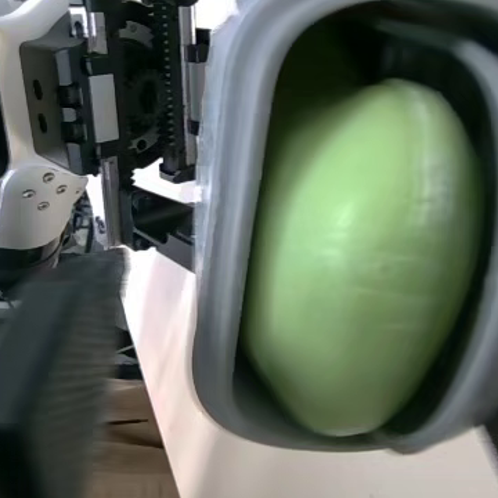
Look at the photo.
> Please estimate how far the grey lid located at (466, 22) lies from the green soap located at (368, 227). Answer in metres.
0.029 m
> Estimate the green soap's real width, not how big it looks in the image. Answer in metres.
0.024 m
> Along whichever side is longest, how long is the green soap (metres)?
0.042 m
